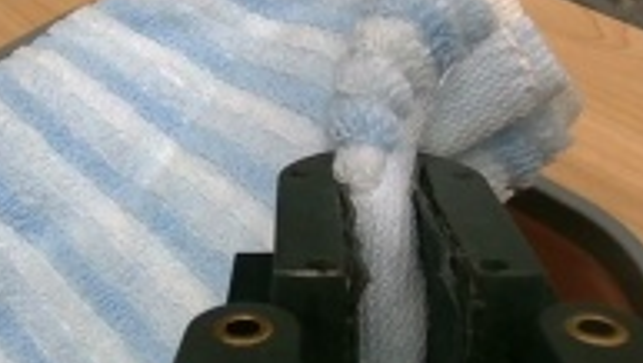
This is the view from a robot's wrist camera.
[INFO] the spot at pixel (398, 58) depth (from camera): 11.0 centimeters
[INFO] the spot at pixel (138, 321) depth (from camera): 12.3 centimeters
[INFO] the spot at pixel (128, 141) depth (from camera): 15.4 centimeters
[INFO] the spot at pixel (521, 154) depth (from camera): 13.7 centimeters
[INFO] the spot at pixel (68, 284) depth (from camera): 13.2 centimeters
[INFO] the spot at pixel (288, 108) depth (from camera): 15.2 centimeters
